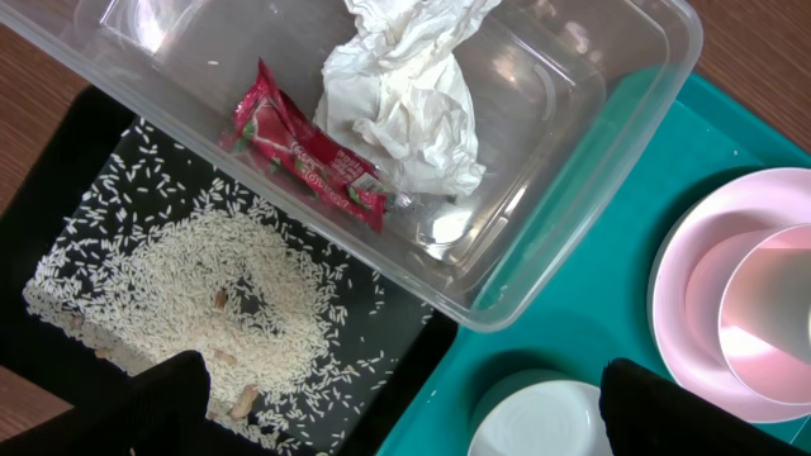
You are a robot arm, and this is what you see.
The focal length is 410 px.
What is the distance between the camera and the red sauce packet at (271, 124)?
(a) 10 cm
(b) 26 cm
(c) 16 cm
(b) 26 cm
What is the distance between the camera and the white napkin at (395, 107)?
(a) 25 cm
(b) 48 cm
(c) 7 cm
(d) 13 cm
(a) 25 cm
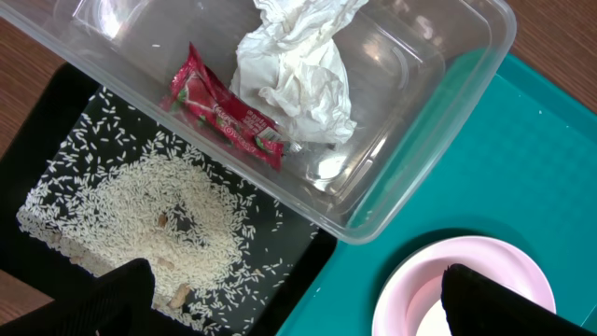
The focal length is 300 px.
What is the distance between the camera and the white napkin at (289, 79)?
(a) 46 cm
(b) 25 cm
(b) 25 cm
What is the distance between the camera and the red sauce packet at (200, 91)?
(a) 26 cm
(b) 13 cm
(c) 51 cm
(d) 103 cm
(a) 26 cm
